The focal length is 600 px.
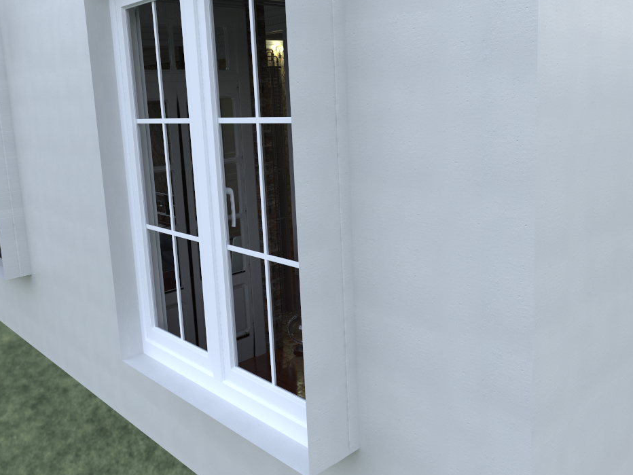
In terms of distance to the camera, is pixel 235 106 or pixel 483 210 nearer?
pixel 483 210

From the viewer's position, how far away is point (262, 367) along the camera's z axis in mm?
4713

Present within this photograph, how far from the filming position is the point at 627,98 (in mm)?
2005

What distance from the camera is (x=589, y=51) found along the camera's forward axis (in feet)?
5.79

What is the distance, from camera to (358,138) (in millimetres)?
2078

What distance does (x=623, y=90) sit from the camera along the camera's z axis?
1972mm

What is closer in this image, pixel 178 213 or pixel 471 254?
pixel 471 254

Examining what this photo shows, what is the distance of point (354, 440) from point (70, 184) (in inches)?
109

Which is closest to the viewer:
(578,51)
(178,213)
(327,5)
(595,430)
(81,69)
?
(578,51)

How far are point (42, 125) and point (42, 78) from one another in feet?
1.13

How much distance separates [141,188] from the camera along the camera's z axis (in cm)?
311

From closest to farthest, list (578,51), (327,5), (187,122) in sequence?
(578,51) → (327,5) → (187,122)

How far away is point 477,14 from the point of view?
166 centimetres

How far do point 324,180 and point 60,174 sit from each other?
2826 mm

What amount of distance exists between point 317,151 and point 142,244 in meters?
1.51

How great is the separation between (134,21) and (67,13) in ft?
2.91

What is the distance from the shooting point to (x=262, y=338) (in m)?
4.92

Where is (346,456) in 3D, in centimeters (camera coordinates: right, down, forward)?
(11, 83, 233)

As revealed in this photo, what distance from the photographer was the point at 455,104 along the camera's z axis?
177cm

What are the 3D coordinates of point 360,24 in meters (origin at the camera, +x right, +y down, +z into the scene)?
(0.15, -0.71, 1.97)

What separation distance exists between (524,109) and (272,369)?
1.50m

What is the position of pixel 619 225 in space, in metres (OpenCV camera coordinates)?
(1.05, -0.04, 2.09)

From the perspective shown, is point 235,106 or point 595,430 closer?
point 595,430
